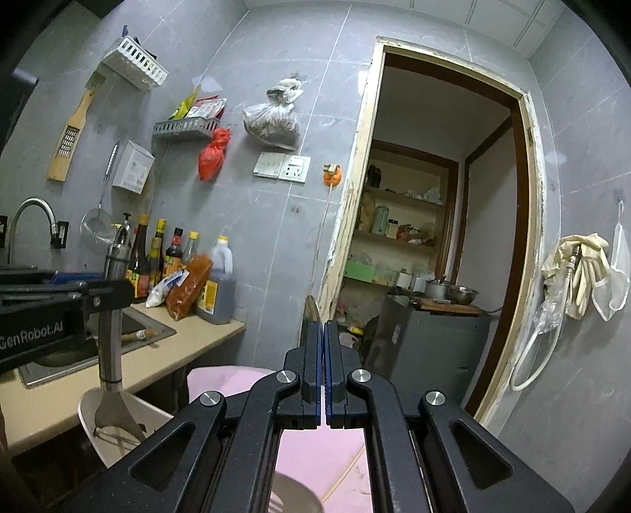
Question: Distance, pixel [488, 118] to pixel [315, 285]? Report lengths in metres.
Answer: About 1.670 metres.

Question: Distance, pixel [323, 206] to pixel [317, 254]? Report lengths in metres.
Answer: About 0.144 metres.

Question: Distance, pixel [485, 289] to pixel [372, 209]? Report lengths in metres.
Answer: About 1.140 metres.

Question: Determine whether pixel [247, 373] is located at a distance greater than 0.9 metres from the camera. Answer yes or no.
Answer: No.

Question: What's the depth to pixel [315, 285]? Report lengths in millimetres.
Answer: About 710 millimetres.

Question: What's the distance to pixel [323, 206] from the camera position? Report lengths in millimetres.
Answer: About 703 millimetres.

